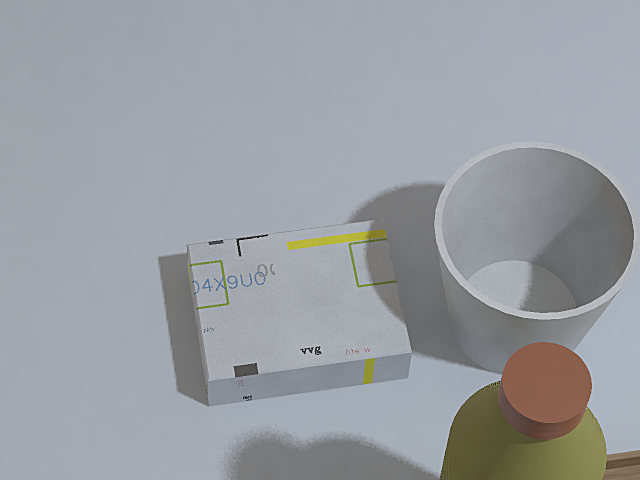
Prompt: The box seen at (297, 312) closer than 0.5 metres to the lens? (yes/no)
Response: No

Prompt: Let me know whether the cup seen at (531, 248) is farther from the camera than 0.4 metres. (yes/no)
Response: Yes

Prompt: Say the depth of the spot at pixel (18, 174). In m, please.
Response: 0.882 metres

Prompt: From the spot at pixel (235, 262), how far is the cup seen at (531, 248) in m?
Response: 0.133 metres

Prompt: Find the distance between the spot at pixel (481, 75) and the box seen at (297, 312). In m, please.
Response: 0.171 metres

